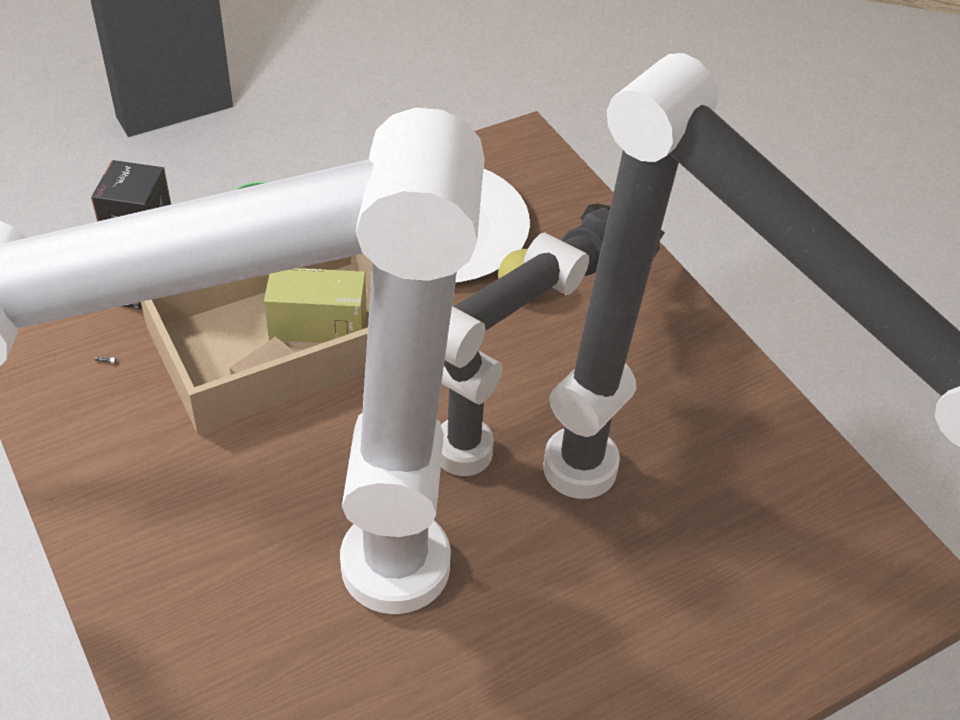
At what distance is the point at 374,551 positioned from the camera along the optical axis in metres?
1.33

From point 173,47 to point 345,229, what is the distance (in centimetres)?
243.8

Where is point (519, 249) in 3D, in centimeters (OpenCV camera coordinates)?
(5.4, -15.0, 168.3)

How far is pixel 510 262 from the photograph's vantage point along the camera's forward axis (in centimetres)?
166.4

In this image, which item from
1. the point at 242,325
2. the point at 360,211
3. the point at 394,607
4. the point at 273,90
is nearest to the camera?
the point at 360,211

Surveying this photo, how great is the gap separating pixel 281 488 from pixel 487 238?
0.51 meters

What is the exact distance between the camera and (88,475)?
1477 millimetres

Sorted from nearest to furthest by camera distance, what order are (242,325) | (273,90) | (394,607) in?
(394,607) < (242,325) < (273,90)

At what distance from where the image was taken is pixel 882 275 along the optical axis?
1075mm

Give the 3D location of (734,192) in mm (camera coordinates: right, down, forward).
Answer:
(221, -146, 1075)

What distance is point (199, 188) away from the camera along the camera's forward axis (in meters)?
3.20

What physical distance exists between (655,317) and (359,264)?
0.41 meters

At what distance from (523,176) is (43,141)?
1904 mm

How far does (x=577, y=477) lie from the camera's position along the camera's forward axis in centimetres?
146.2

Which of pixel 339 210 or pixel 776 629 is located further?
pixel 776 629

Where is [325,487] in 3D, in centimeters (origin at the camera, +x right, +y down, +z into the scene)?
(-18.5, 15.3, 148.0)

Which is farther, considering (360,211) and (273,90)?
(273,90)

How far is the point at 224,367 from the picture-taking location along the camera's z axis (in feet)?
5.23

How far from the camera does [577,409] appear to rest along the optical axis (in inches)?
54.16

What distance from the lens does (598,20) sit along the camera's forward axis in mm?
3791

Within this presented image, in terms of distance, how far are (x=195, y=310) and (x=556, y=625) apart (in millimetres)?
649

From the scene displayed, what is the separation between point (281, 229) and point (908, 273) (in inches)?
96.84
